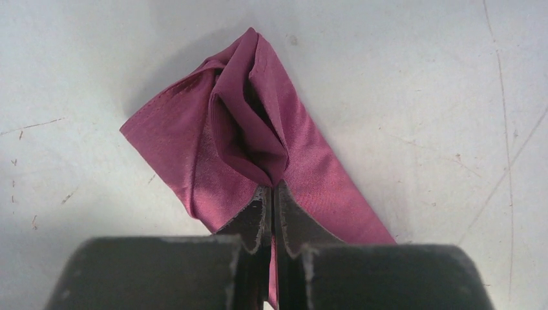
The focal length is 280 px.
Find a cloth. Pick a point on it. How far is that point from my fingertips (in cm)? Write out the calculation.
Where the fingertips would meet: pixel (273, 186), depth ~ 14.9 cm
Cloth: pixel (223, 134), depth ~ 14.6 cm
Ahead = object depth - fingertip depth = 14.6 - 14.9 = -0.3 cm
Right of the fingertips ~ -2.6 cm
Down from the fingertips ~ -2.8 cm
Total distance = sqrt(ahead**2 + right**2 + down**2) = sqrt((-0.3)**2 + (-2.6)**2 + (-2.8)**2) = 3.8 cm
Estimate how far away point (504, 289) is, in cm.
21.4
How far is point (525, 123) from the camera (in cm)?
18.0
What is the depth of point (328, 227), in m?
0.184
